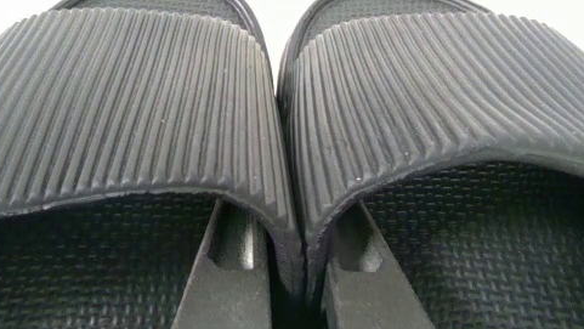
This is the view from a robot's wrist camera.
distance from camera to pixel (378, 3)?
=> 16.1 centimeters
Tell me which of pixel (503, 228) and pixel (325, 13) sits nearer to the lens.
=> Pixel (503, 228)
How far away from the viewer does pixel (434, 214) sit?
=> 11.0 centimeters
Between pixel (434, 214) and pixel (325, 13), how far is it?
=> 8.5 centimeters
